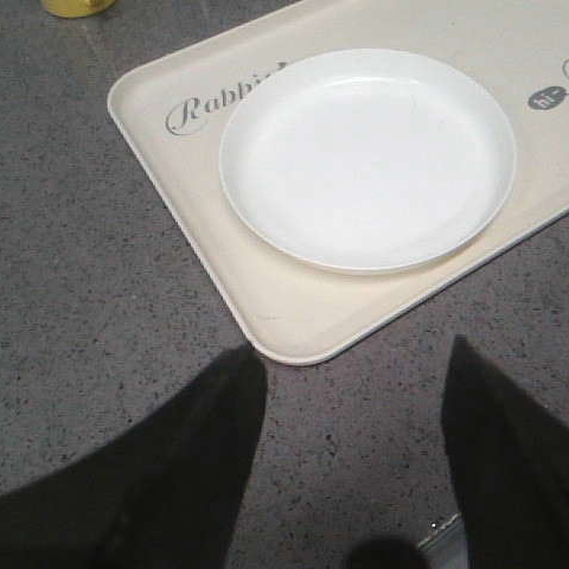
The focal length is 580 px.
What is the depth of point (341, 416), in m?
0.287
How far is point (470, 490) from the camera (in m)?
0.103
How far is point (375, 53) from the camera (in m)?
0.413
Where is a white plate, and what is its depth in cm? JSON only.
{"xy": [369, 159], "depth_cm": 37.7}
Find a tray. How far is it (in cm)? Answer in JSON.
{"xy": [563, 80], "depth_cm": 40.9}
